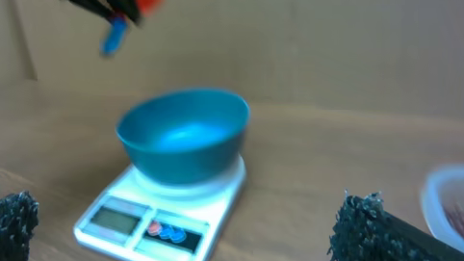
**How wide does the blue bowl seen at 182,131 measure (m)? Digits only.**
0.153

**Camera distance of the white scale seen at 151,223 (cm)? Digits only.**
34.4

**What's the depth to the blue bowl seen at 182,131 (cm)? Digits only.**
47.0

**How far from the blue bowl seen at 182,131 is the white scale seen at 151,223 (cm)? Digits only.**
15.8

